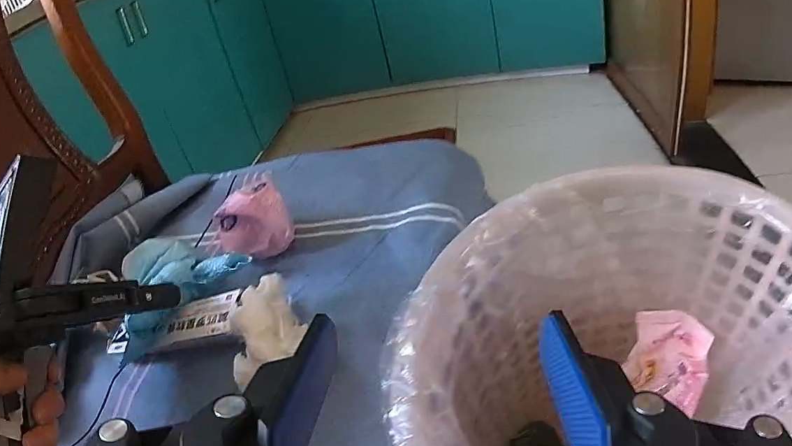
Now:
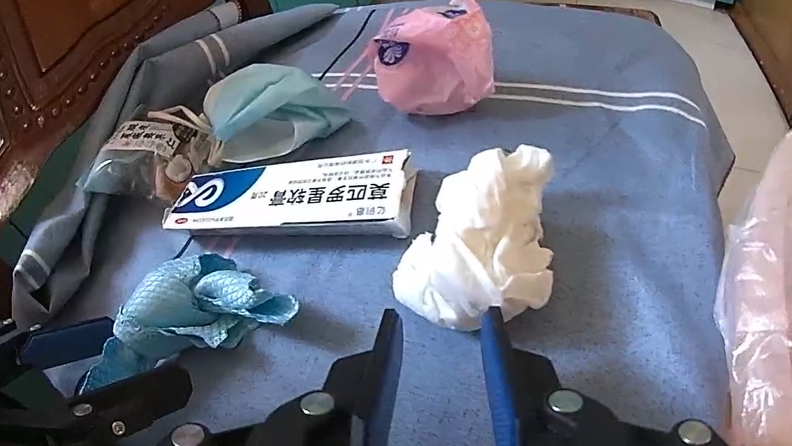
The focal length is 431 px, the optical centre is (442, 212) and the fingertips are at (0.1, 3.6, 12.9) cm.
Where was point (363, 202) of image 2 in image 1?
[214, 324]
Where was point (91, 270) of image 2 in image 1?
[66, 385]
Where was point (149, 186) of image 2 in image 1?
[94, 327]
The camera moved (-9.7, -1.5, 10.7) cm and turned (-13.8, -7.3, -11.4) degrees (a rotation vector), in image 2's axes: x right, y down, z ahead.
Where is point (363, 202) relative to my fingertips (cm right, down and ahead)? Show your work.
Same point in image 1: (214, 324)
Lens distortion: too large to triangulate
Estimated depth: about 18.3 cm
Right of the camera = (x - centre x) * depth / focal length = (363 - 442) * 18.3 / 431 = -3.4 cm
Down from the camera = (y - centre y) * depth / focal length = (202 - 212) * 18.3 / 431 = -0.4 cm
From the fingertips = (right, down, depth) - fingertips = (-3.4, -0.4, 18.3) - (0.1, 3.6, 12.9) = (-3.5, -4.0, 5.4) cm
Is that point where the fingertips would close? no
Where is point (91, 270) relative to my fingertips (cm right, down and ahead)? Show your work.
Same point in image 1: (66, 385)
Lens distortion: too large to triangulate
Estimated depth: about 20.6 cm
Right of the camera: about -22.5 cm
Down from the camera: about 3.7 cm
From the fingertips = (right, down, depth) - fingertips = (-22.5, 3.7, 20.6) - (0.1, 3.6, 12.9) = (-22.6, 0.1, 7.7) cm
Is that point where the fingertips would close? no
